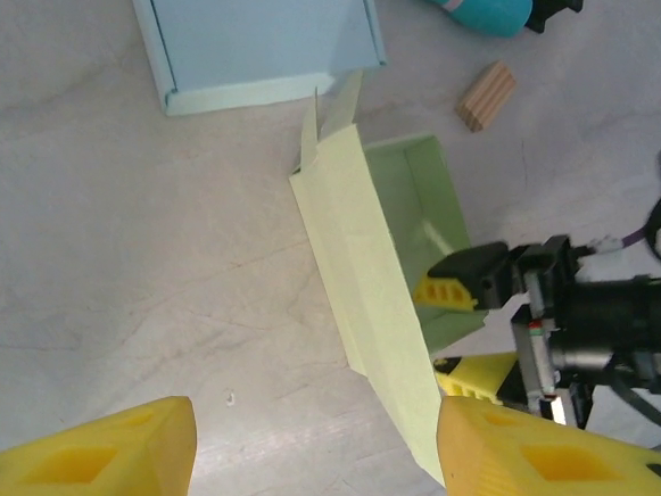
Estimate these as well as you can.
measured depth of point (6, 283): 9.9 inches.
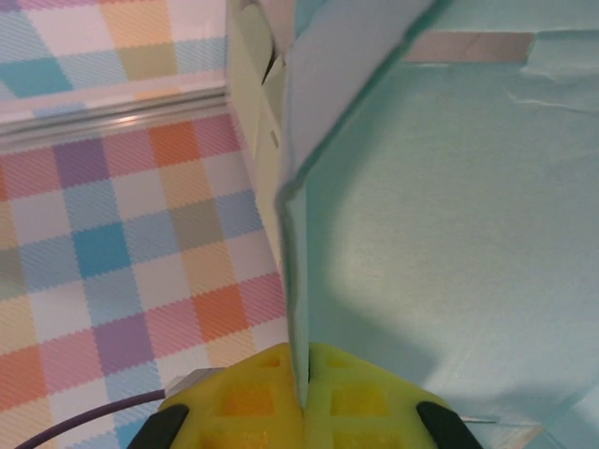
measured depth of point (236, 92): 19.4 inches.
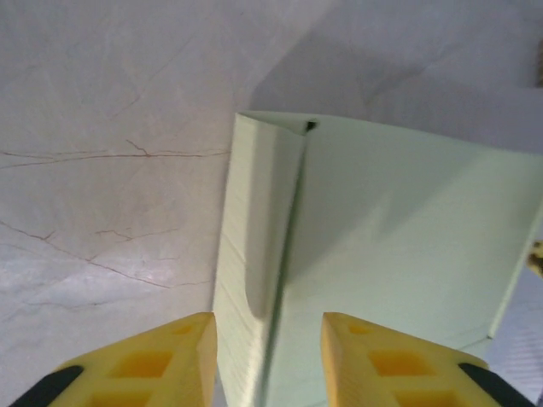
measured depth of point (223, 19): 4.1 inches.
